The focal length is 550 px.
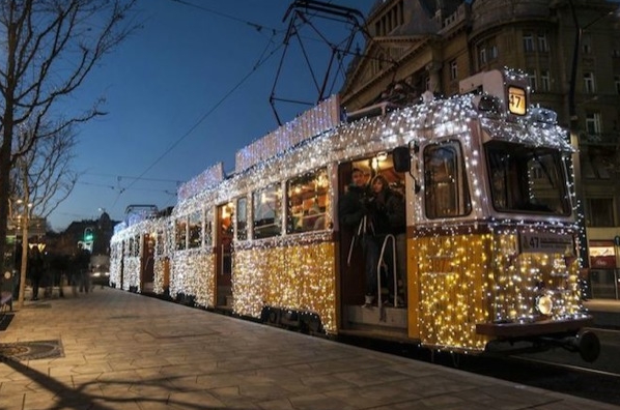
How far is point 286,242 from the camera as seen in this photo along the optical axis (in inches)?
345

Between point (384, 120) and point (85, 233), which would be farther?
point (85, 233)

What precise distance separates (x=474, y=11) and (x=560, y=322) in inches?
1315

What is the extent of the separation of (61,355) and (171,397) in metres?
2.71

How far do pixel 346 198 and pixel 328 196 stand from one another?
46 centimetres

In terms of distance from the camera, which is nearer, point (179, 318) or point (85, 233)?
point (179, 318)

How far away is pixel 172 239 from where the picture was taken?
16704 millimetres

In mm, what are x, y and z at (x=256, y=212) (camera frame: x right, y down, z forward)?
(-977, 142, 10114)

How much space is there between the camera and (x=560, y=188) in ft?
22.1

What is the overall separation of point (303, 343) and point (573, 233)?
143 inches

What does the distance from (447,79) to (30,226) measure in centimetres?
2819

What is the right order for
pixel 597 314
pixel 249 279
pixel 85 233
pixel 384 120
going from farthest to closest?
pixel 85 233 → pixel 597 314 → pixel 249 279 → pixel 384 120

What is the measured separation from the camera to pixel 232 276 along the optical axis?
36.2 feet

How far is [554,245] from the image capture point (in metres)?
6.14

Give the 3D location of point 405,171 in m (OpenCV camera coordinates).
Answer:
(1.09, -0.38, 6.33)

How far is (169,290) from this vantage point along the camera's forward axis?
16.7 m

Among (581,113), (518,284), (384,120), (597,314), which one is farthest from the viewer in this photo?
(581,113)

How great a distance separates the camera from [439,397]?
4717 millimetres

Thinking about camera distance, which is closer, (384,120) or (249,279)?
(384,120)

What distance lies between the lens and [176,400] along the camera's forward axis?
4641 mm

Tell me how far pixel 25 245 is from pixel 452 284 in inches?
495

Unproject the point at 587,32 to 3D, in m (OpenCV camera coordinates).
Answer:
(17.99, -11.20, 36.07)

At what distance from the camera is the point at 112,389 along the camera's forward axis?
5007 mm
